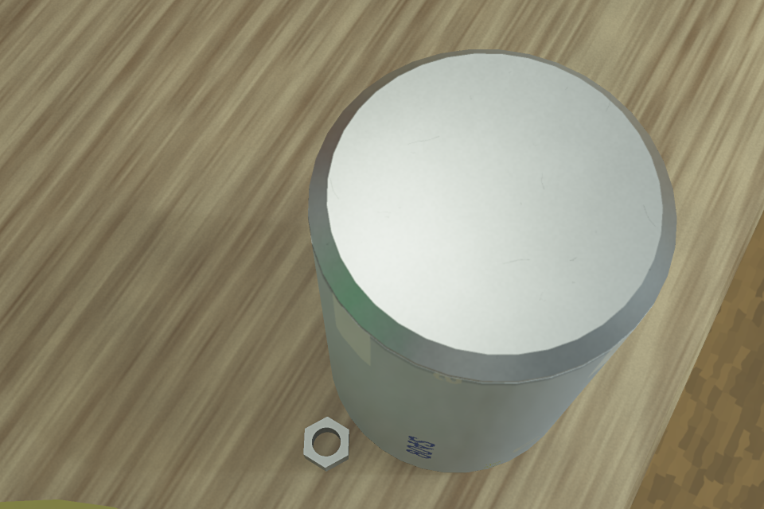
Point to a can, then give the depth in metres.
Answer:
(482, 250), 0.174 metres

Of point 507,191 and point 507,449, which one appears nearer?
point 507,191

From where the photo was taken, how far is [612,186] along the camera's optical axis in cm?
18.0

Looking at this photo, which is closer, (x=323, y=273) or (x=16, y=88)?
(x=323, y=273)

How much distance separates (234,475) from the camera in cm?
26.6

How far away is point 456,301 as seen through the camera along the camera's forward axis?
17.0cm

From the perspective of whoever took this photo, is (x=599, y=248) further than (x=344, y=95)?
No

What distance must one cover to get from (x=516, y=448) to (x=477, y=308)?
0.284ft

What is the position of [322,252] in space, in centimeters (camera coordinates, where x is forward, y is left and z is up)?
(17.7, 1.2, 0.0)

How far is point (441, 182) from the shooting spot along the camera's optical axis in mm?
180

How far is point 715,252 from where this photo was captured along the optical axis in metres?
0.295

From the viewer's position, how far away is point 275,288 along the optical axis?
28.8 centimetres

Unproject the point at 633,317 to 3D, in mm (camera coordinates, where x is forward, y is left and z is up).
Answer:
(172, -48, -12)

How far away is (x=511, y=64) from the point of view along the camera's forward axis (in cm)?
19.1

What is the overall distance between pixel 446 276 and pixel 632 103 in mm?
172

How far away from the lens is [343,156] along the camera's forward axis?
0.597 feet

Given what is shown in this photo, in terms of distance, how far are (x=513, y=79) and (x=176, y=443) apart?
151mm

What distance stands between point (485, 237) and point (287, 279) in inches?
4.92
